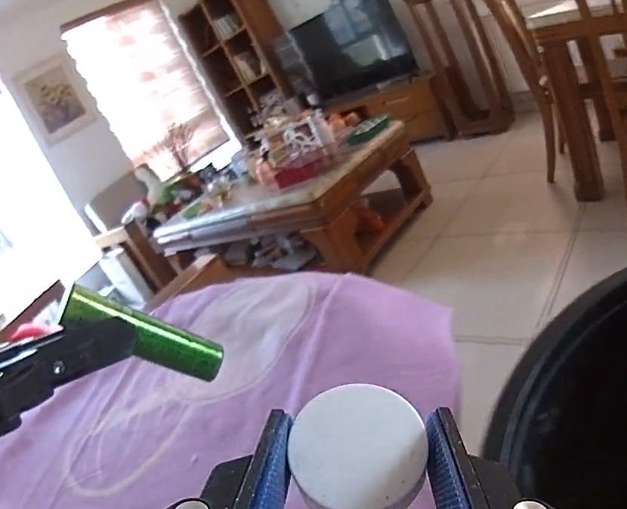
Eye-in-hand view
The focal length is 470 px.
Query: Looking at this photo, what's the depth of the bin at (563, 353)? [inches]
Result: about 8.8 in
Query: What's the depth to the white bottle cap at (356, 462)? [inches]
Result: about 4.1 in
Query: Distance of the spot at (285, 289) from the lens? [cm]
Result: about 42.4 cm
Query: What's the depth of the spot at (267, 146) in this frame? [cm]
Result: about 249.9 cm
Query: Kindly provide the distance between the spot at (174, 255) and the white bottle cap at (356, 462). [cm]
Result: about 275.4 cm
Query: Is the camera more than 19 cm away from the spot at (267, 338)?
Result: yes
